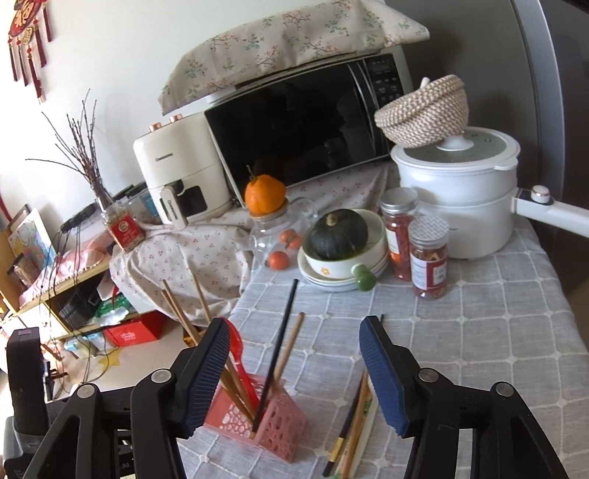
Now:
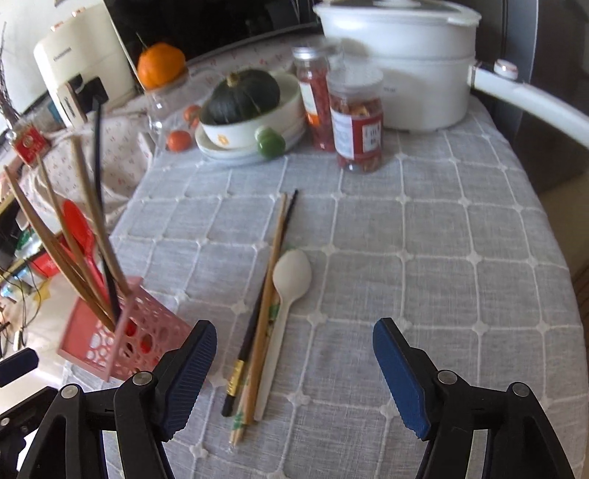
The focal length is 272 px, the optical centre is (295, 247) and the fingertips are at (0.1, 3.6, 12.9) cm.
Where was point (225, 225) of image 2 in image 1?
[327, 340]
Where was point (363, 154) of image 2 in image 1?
[433, 286]
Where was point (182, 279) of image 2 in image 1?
[292, 379]
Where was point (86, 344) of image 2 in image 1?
[220, 420]
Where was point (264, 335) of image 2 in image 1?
[360, 421]
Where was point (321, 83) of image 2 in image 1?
[403, 231]
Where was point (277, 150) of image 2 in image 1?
[370, 285]
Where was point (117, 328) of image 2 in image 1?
[267, 412]
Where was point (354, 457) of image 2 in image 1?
out of view
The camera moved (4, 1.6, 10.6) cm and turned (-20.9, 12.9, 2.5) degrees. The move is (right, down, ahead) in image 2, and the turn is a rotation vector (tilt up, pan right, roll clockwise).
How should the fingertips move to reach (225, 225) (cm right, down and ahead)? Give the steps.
Same point in image 1: (327, 340)
Lens distortion: too large to triangulate
Depth ≈ 30.9 cm
Right of the camera ≈ -8.1 cm
Down from the camera ≈ -2.6 cm
From the fingertips = (right, down, depth) − fingertips = (-8.1, -2.6, 30.9) − (0.1, 3.6, 12.9) = (-8.2, -6.2, 18.0) cm
Would the fingertips close on that exact spot? no
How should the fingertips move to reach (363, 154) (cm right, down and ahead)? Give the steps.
Same point in image 1: (433, 286)
Lens distortion: too large to triangulate
Depth ≈ 28.7 cm
Right of the camera ≈ 7.7 cm
Down from the camera ≈ -10.5 cm
From the fingertips = (right, down, depth) − fingertips = (7.7, -10.5, 28.7) − (0.1, 3.6, 12.9) = (7.6, -14.1, 15.8) cm
Would the fingertips close on that exact spot? no
